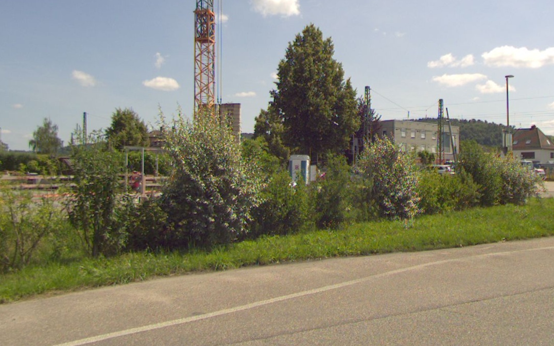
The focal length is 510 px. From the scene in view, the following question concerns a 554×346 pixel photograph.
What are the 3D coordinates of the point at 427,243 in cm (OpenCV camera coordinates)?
(332, 150, 1109)

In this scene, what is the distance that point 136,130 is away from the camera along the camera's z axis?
5464 cm

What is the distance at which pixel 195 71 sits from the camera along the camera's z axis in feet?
141

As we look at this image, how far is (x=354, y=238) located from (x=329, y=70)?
25.9m

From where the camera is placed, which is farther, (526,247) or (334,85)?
(334,85)

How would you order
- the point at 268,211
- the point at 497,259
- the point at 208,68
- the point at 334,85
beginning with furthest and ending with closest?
the point at 208,68, the point at 334,85, the point at 268,211, the point at 497,259

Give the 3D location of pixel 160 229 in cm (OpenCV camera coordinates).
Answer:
(-231, 108, 1035)

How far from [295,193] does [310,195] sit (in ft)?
1.56

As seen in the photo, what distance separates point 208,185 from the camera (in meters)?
10.1

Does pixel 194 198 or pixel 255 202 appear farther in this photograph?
pixel 255 202

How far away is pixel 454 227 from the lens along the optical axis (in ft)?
39.9

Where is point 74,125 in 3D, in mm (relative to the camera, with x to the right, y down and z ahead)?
(-3642, -830, 9373)

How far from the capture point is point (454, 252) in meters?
9.56

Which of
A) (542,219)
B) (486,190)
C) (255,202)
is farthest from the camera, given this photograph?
(486,190)

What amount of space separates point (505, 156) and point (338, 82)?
16234mm

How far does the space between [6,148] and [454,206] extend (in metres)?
43.5

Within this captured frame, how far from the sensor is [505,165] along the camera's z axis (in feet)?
71.4

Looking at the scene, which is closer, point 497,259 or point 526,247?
point 497,259

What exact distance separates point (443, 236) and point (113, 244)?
7157mm

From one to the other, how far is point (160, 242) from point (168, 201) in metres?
0.79

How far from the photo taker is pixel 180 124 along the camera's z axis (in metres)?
10.4

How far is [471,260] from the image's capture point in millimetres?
8789

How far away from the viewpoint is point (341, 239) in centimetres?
1047
